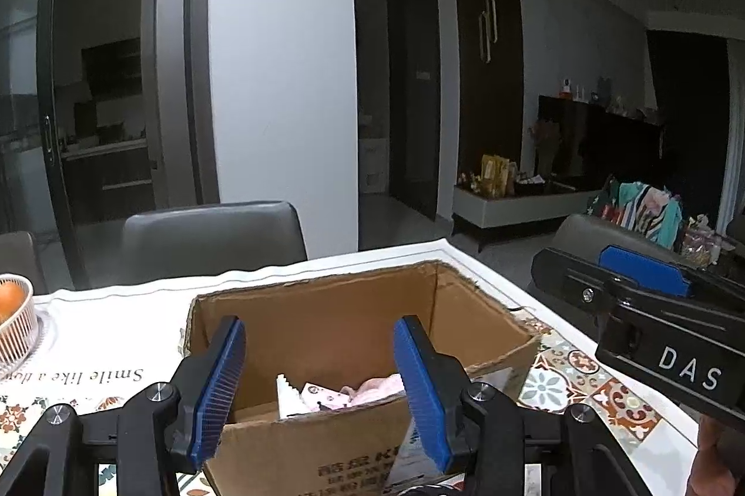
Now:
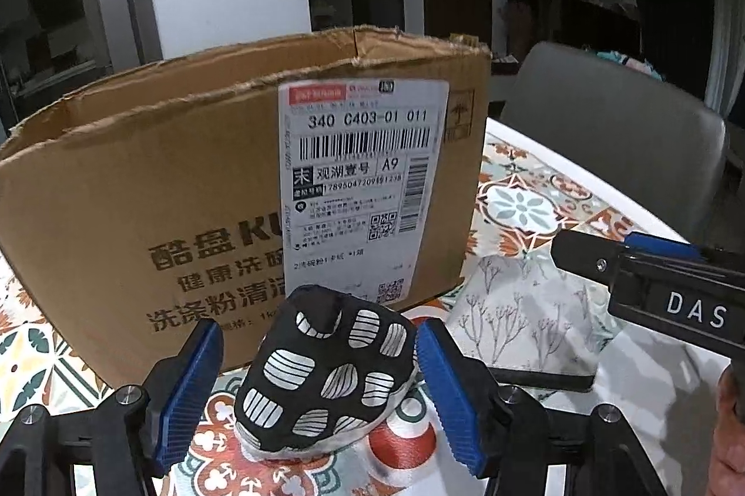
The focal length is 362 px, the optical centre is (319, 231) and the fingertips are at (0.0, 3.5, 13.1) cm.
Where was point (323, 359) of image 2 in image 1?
out of view
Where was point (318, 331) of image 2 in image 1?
out of view
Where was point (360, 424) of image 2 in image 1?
out of view
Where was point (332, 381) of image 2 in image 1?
out of view
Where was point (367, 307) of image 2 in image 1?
[443, 492]
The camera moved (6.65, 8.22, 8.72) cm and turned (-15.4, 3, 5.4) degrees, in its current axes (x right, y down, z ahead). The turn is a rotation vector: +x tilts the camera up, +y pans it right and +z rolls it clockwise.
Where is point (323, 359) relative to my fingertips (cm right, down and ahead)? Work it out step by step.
Match in image 1: out of view, so can't triangulate
Depth ≈ 12.9 cm
Right of the camera ≈ 0.2 cm
Down from the camera ≈ 4.8 cm
Offset = (right, down, depth) - fingertips = (0.2, 4.8, 12.9) - (0.0, 3.5, 13.1) = (0.2, 1.3, -0.2) cm
Between the fingers? maybe
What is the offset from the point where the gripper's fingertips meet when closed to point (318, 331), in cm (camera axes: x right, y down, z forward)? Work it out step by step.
Match in image 1: out of view, so can't triangulate
Depth ≈ 12.6 cm
Right of the camera = (x - centre x) × depth / focal length = (318 - 319) × 12.6 / 362 = 0.0 cm
Down from the camera = (y - centre y) × depth / focal length = (331 - 231) × 12.6 / 362 = 3.5 cm
Offset = (right, down, depth) - fingertips = (0.0, 3.5, 12.6) - (0.0, 3.5, 13.1) = (0.0, 0.0, -0.5) cm
Between the fingers? yes
